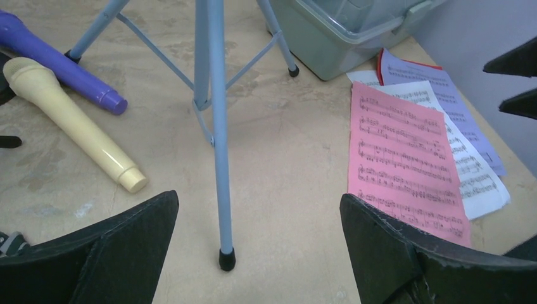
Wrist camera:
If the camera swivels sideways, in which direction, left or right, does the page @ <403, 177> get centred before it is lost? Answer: right
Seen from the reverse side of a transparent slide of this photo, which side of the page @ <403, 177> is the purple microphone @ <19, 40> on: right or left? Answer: right
